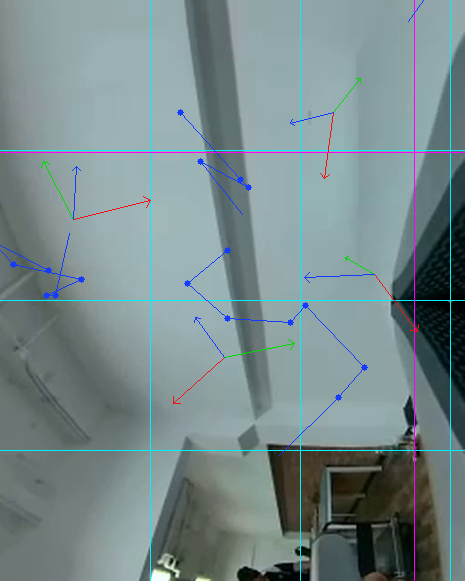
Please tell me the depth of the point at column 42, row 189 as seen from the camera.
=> about 4.6 feet
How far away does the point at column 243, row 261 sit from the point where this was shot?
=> about 5.2 feet
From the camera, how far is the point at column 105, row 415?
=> about 8.4 feet
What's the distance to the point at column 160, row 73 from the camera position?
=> about 3.3 feet
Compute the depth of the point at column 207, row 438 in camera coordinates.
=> about 7.5 feet
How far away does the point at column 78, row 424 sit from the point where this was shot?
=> about 7.2 feet
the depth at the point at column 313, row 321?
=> about 5.6 feet
